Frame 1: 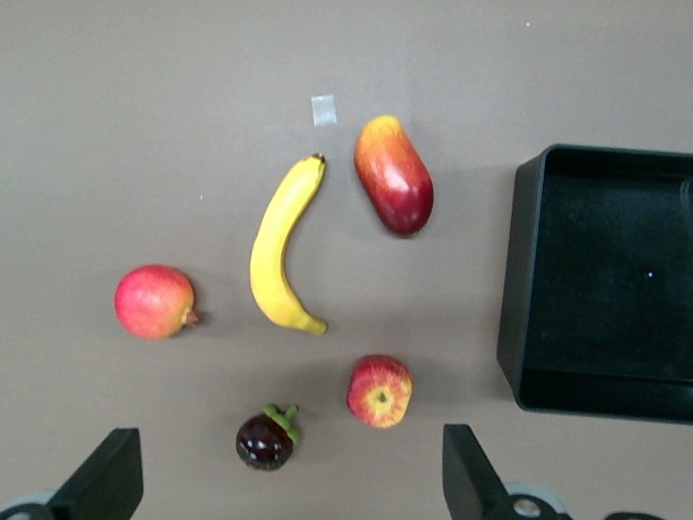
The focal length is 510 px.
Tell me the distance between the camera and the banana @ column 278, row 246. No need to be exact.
52 cm.
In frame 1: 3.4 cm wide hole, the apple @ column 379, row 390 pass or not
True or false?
False.
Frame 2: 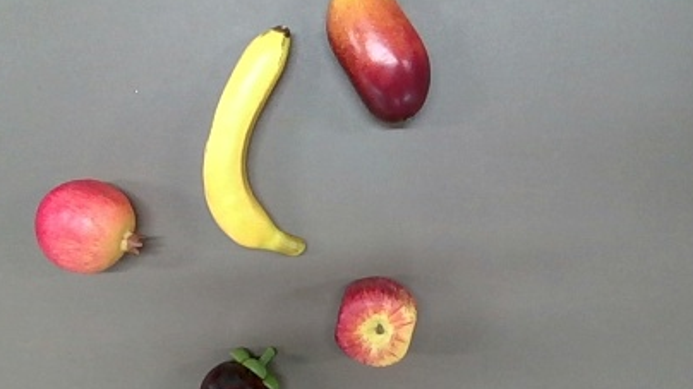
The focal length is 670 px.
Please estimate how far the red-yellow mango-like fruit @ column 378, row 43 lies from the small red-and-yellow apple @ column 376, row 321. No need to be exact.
21 cm.
